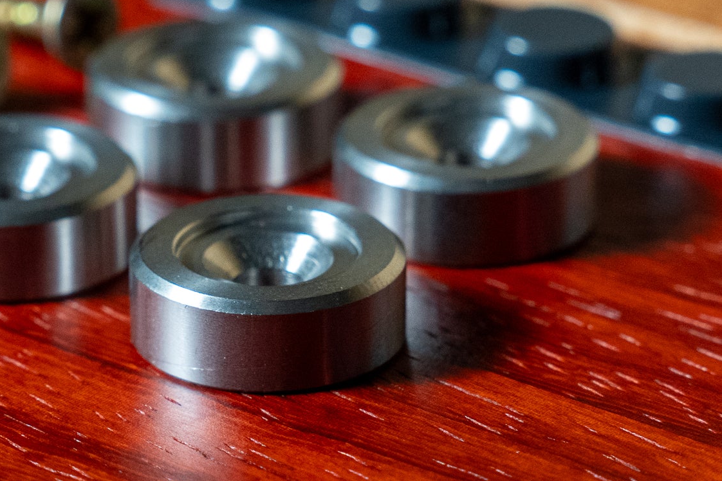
What's the range from the camera to the metal washer at <268, 292>?
(1) 16 cm (2) 35 cm
1
Compare the depth of point <258, 272> and point <109, 14>; which is closer to the camera?
(1) point <258, 272> (2) point <109, 14>
1
closer one? point <529, 368> / the brass colored screw at <37, 18>
(1) point <529, 368> (2) the brass colored screw at <37, 18>
1
